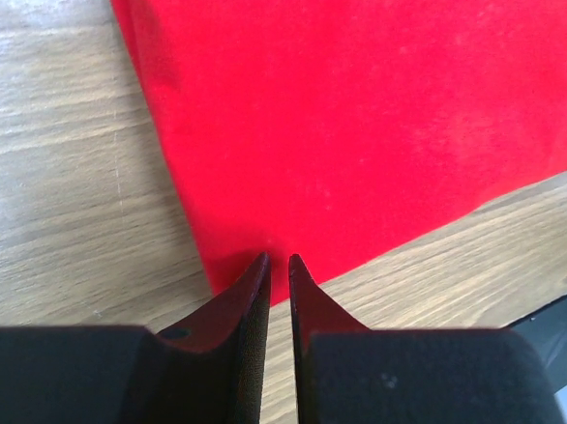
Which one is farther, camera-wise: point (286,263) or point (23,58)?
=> The more distant is point (286,263).
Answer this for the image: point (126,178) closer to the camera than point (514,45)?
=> Yes
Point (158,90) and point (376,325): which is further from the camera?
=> It's point (376,325).
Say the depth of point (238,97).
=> It's roughly 13.1 cm from the lens.
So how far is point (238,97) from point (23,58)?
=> About 6.2 cm, straight-line.
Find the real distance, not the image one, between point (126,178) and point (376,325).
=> Around 15.6 cm, point to point.
